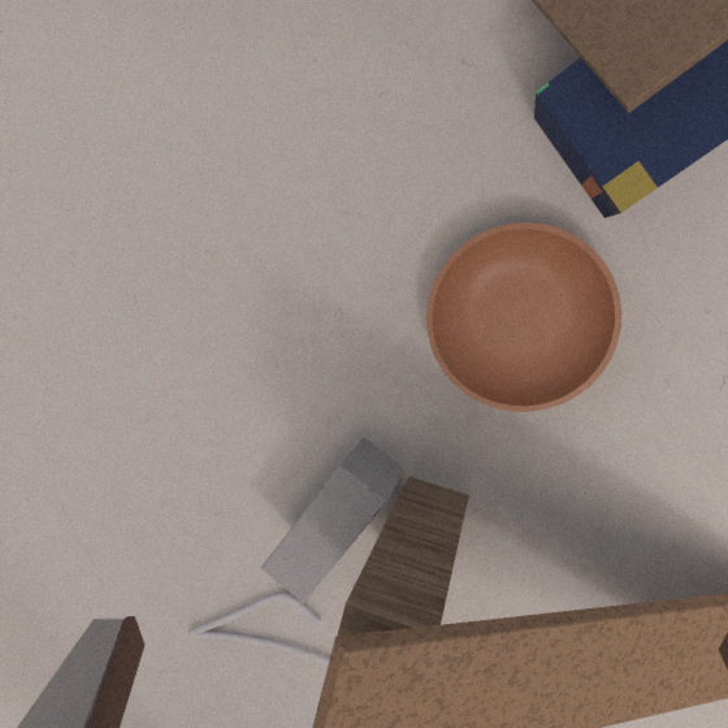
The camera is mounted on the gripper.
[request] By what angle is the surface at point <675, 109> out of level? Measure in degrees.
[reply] 0 deg.
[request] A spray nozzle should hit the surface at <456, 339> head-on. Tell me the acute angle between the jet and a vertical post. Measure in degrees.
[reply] 39 deg.
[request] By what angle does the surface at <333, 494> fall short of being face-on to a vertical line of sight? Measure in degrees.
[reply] 0 deg.
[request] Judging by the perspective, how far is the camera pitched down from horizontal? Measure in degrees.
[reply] 73 deg.
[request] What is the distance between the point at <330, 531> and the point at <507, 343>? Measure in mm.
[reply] 130 mm.
